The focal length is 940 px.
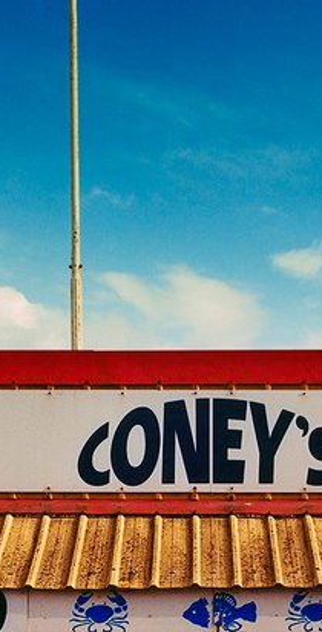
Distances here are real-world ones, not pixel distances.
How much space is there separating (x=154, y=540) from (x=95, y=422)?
1.18 metres

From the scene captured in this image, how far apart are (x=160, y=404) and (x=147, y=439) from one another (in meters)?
0.32

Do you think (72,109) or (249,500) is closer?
(249,500)

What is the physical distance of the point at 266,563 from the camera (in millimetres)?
7013

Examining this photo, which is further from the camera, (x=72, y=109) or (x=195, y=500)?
(x=72, y=109)

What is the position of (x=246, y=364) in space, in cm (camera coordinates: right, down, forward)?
(73, 42, 804)

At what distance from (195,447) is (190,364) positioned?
71 cm

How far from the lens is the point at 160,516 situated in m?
7.59

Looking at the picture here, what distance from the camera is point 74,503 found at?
25.5 ft

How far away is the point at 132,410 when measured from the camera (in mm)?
7930

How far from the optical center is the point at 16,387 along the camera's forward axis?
805cm

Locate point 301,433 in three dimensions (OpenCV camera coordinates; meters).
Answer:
(1.19, 1.00, 7.85)

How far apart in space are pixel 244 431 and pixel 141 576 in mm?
1594

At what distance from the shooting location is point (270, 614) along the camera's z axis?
6766 mm

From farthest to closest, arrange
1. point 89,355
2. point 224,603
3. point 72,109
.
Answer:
1. point 72,109
2. point 89,355
3. point 224,603

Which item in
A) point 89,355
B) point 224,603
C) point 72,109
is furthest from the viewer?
point 72,109

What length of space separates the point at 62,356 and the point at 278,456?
204 cm

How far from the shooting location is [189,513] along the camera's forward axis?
7625mm

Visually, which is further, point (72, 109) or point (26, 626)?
point (72, 109)

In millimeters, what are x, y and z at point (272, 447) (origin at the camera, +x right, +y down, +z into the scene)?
(941, 1115, 7835)

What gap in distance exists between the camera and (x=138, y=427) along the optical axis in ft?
25.9

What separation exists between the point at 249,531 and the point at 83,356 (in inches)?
81.0

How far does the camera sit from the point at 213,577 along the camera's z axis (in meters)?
6.88
